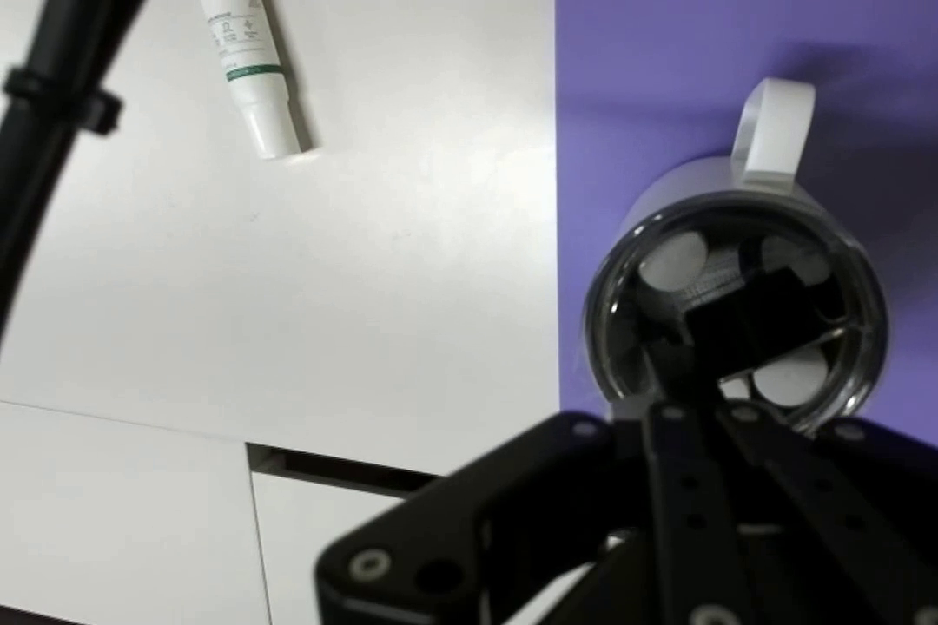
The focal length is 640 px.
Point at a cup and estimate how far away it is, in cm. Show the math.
Location: (735, 276)
Edge pixels: (584, 323), (850, 234)
Span in the image = √((850 − 584)² + (323 − 234)²) = 280 px
True span ≈ 7.5 cm
Distance = focal length × true span ÷ span in the image = 640 × 7.5 ÷ 280 = 17.1 cm
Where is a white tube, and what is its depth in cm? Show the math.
Location: (260, 88)
Edge pixels: (228, 83), (279, 66)
Span in the image = √((279 − 228)² + (83 − 66)²) = 54 px
True span ≈ 2.2 cm
Distance = focal length × true span ÷ span in the image = 640 × 2.2 ÷ 54 = 26.1 cm
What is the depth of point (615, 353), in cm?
19.1
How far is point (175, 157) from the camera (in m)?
0.311
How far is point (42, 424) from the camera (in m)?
0.392
